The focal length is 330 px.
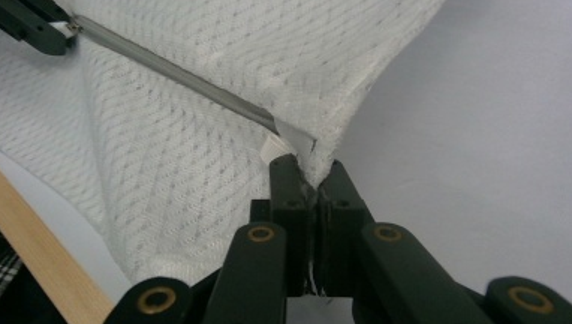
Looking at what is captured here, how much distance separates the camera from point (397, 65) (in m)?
0.14

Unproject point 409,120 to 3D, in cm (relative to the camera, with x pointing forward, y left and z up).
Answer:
(13.4, -5.0, 1.7)

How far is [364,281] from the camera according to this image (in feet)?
0.22

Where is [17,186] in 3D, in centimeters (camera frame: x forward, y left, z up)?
(18.2, 15.6, -1.4)

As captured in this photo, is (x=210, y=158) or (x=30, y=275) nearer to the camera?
(x=210, y=158)

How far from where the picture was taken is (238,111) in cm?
13.3

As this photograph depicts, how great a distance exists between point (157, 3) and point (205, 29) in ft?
0.11

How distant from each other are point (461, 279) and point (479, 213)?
24mm

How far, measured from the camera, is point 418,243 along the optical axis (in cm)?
6.8

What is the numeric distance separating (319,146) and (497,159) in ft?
0.24

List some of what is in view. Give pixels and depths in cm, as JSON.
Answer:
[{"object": "zipper", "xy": [174, 69], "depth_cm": 15.3}]

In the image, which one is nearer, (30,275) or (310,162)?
(310,162)

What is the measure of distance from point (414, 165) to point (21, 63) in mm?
239

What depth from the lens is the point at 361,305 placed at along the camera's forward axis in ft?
0.23

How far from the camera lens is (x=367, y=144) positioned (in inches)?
5.32

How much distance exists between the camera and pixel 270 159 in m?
0.12

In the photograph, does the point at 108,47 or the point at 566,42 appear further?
the point at 108,47

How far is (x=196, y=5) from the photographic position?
15.5 centimetres
